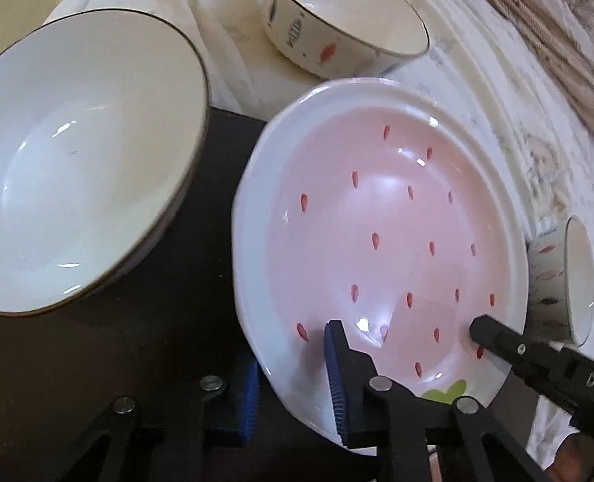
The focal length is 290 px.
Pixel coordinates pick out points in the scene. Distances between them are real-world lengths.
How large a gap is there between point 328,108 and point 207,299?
4.00 inches

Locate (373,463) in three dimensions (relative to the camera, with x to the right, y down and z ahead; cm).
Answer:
(4.5, 12.8, 12.8)

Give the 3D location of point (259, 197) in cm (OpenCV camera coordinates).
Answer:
(-1.4, -1.6, 10.3)

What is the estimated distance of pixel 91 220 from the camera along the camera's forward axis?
9.9 centimetres

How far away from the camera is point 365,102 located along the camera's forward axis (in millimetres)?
134

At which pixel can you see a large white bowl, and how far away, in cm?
[57,165], 9.3 cm

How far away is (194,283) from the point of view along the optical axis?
0.120m

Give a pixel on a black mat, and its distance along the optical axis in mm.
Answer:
[80,377], 93 mm

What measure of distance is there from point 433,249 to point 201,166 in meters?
0.137

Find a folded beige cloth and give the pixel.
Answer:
(552, 38)

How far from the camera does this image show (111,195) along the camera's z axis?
10.3cm

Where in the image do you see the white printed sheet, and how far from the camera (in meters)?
[505, 109], 0.254 meters

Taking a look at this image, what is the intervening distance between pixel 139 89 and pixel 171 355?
11.1 centimetres

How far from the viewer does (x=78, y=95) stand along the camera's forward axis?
88 millimetres

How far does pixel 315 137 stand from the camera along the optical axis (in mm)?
124

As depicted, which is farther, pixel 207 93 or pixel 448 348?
pixel 448 348

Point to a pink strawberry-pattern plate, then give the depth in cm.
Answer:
(387, 236), 15.1 cm

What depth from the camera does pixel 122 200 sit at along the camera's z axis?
0.335 feet

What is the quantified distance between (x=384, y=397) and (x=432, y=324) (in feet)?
0.327

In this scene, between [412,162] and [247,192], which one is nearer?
[247,192]

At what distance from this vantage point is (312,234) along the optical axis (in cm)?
13.3

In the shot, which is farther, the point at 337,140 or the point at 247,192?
the point at 337,140
